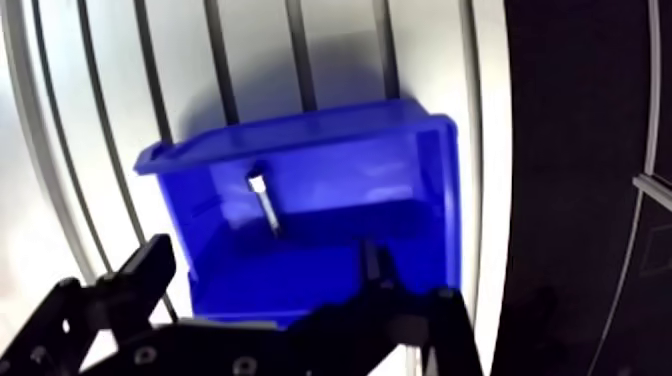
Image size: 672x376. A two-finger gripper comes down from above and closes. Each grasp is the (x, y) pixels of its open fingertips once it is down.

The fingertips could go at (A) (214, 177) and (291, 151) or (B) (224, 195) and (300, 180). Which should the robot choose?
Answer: B

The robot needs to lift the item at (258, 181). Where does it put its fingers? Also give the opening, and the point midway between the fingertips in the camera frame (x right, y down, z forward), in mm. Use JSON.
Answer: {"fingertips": [[229, 208], [304, 182]], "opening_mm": 54, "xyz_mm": [-42, -1, 242]}

